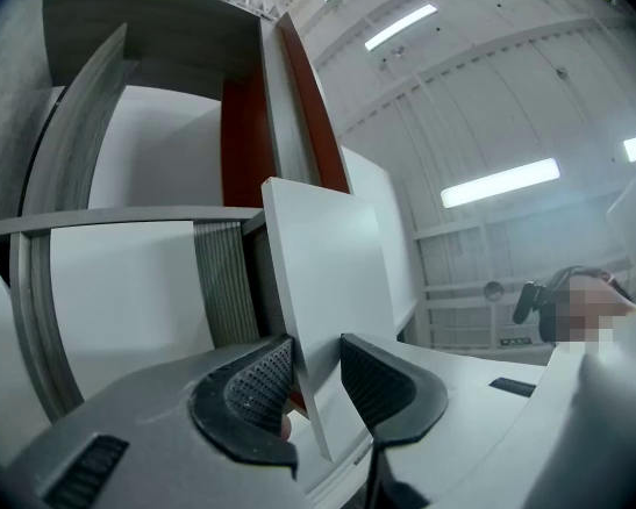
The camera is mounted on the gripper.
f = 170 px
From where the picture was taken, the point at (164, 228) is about 0.11 metres away.
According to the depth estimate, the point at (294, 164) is 0.22 metres from the camera.
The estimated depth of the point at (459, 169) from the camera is 1.60 metres.
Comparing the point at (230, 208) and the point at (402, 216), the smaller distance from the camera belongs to the point at (230, 208).
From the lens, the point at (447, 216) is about 1.80 metres away.
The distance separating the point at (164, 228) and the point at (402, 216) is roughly 2.07 metres.
